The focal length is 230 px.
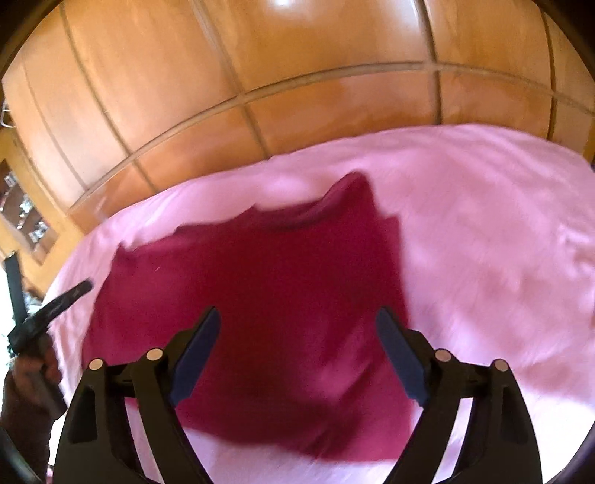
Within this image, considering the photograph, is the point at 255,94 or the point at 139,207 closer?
the point at 255,94

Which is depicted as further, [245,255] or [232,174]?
[232,174]

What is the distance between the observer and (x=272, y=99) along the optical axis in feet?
1.205

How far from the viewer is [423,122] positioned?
1.145 feet

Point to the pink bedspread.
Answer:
(502, 242)

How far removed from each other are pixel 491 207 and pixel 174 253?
1.274 feet

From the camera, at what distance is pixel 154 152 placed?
469 millimetres

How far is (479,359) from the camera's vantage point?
0.374ft

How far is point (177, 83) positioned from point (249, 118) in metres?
0.185

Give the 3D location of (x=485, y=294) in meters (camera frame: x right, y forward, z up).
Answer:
(0.159, 0.143, -0.039)

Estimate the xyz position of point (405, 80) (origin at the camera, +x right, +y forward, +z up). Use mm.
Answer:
(192, 295, 300)

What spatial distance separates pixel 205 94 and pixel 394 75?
14.30 inches

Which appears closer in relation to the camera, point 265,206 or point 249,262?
point 249,262

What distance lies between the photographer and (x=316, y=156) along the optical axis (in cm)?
36.3

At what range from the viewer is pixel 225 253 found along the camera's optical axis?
232 mm

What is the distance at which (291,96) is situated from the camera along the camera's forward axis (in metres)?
0.359

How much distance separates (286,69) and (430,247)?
1.218ft

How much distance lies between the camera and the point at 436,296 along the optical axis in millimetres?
160
